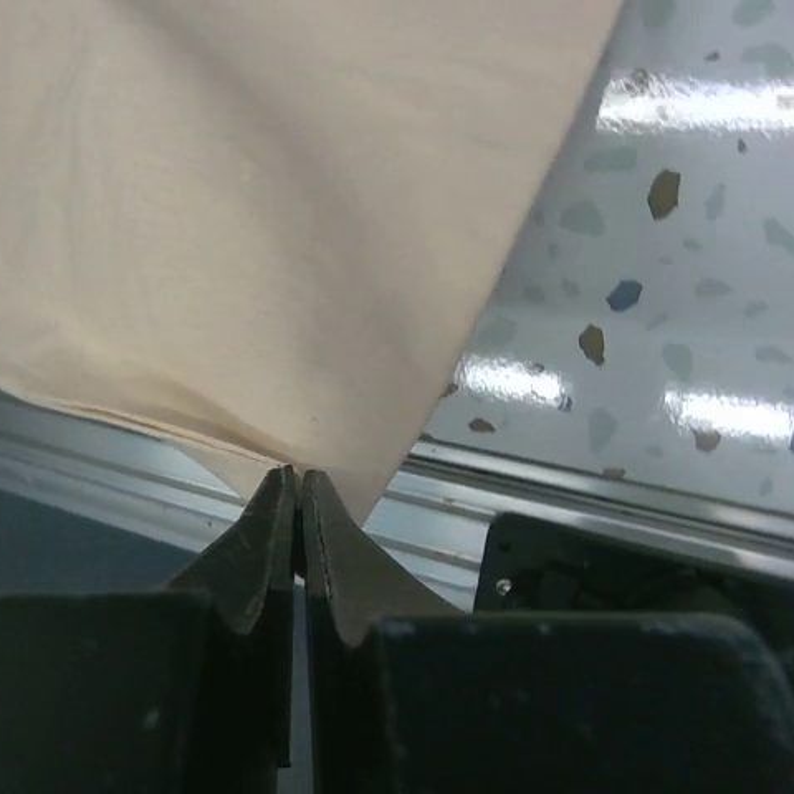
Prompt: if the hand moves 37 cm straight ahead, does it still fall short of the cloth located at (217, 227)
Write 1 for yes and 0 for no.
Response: 0

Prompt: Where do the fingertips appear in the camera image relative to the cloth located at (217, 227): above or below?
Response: below

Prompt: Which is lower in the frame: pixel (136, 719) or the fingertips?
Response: pixel (136, 719)

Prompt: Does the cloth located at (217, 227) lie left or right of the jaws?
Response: left

